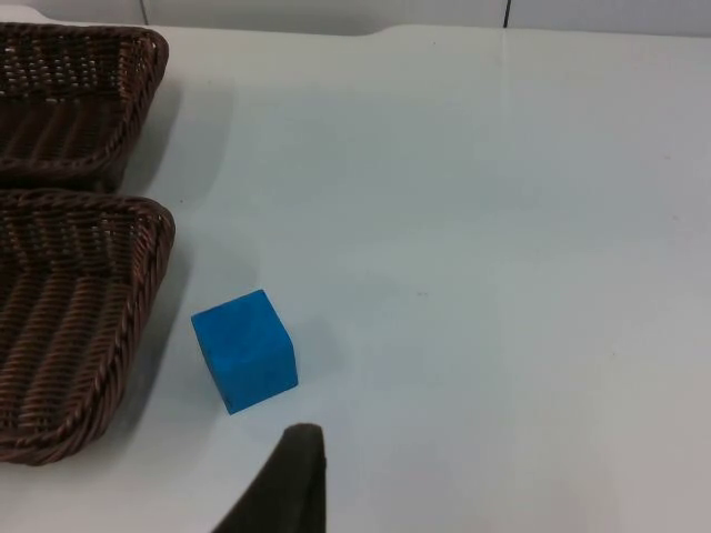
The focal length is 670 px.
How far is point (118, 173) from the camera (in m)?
0.53
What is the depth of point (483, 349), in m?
0.47
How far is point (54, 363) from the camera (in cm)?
44.4
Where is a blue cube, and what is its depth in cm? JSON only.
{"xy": [246, 350], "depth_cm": 40.6}
